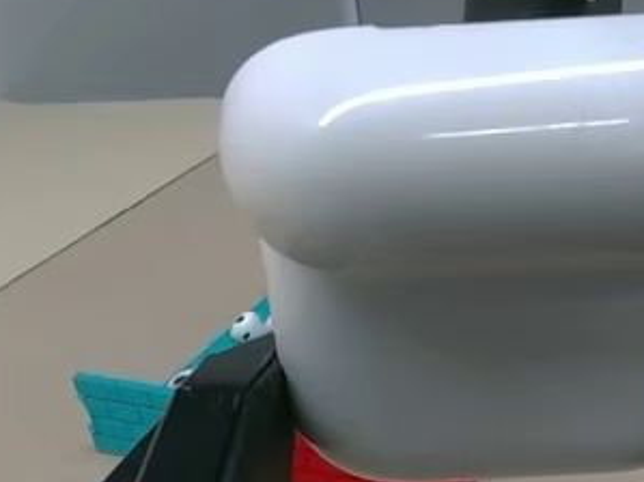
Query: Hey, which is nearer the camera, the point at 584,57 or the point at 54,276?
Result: the point at 584,57
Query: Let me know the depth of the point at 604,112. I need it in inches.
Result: approximately 2.6in
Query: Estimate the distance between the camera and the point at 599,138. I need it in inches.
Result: approximately 2.6in
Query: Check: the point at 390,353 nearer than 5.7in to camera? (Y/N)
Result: Y
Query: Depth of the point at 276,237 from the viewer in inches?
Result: approximately 2.9in
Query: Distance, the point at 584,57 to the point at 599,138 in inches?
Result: approximately 0.3in
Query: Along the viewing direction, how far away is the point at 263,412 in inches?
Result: approximately 3.3in
